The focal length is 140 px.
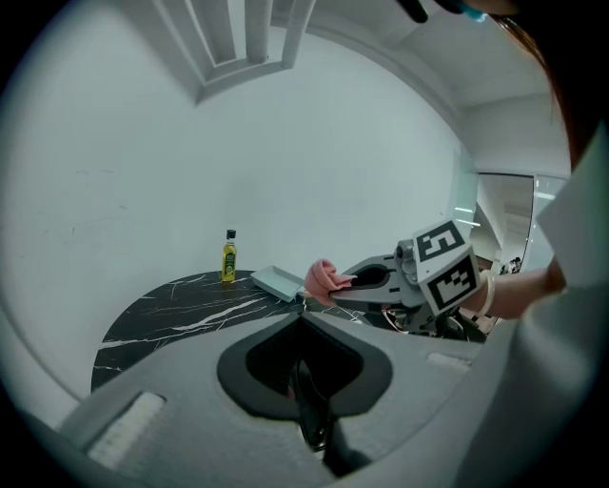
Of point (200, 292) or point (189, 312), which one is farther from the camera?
point (200, 292)

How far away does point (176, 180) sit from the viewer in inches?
26.11

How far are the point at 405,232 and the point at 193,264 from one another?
1.675m

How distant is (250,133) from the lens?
27.32 inches

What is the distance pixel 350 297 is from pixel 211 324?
36.8 centimetres

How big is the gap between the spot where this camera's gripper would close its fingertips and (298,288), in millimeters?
514

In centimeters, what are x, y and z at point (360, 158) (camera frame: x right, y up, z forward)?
(39.9, 55.8, 85.2)

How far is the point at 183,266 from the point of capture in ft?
2.629

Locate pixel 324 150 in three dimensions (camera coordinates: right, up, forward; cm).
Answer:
(14.9, 56.4, 79.6)

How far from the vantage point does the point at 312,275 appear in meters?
0.213

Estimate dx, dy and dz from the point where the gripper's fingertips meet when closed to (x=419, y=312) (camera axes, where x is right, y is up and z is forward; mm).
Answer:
(138, -34, 27)

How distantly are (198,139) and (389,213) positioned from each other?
4.627 feet

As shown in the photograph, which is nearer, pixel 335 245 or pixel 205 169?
pixel 205 169

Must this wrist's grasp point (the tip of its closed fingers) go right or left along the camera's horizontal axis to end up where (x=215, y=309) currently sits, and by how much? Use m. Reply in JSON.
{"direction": "left", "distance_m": 0.268}

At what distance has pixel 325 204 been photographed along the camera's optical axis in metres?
0.889

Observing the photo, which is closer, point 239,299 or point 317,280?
point 317,280

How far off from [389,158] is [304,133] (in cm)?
66.5

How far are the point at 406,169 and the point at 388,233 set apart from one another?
0.556 meters

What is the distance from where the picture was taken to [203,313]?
347 mm

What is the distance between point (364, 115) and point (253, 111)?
29.55 inches

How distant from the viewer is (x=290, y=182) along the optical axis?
813 millimetres

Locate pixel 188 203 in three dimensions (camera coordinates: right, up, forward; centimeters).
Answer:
(-67.1, 22.7, 72.0)

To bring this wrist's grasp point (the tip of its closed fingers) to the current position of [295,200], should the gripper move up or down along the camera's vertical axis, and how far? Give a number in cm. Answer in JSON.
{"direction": "up", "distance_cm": 29.9}

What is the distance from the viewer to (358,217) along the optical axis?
37.86 inches

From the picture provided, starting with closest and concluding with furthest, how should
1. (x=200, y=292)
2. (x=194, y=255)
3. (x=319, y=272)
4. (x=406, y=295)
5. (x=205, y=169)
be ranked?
(x=406, y=295)
(x=319, y=272)
(x=200, y=292)
(x=205, y=169)
(x=194, y=255)

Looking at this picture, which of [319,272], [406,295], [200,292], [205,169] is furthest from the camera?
[205,169]

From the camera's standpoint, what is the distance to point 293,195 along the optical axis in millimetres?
837
